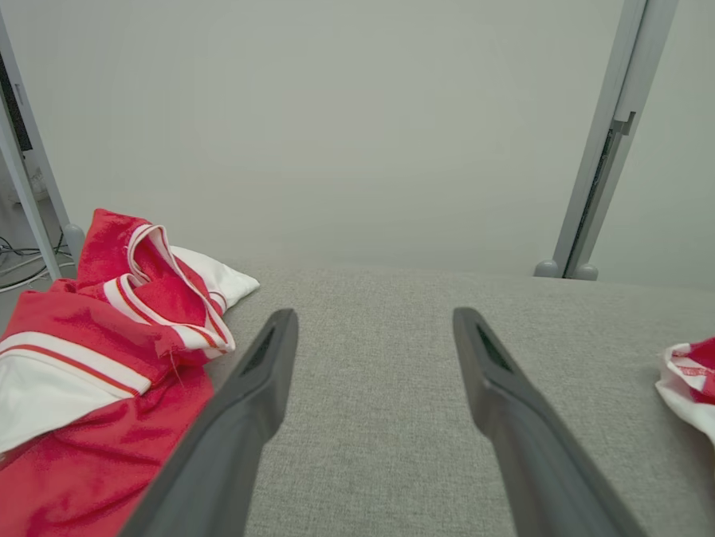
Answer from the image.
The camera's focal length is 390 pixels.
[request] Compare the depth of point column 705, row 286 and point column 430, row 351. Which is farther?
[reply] Point column 705, row 286
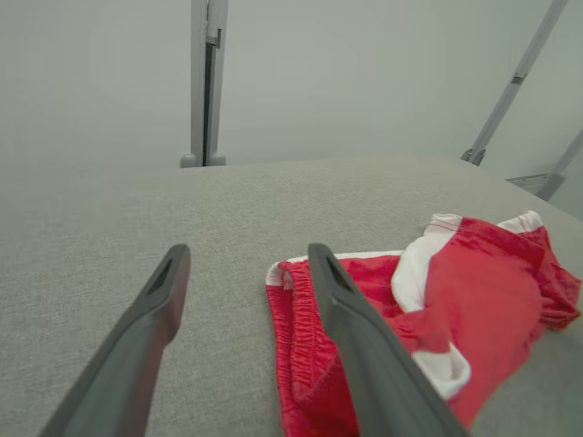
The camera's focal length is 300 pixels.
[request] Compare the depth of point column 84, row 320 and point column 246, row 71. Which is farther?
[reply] Point column 246, row 71
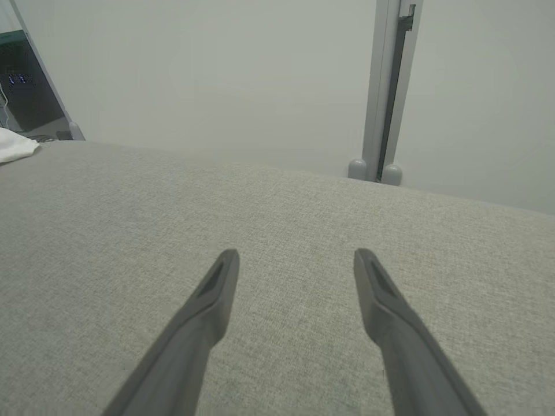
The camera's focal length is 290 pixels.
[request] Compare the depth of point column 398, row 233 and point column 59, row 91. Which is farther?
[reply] Point column 59, row 91
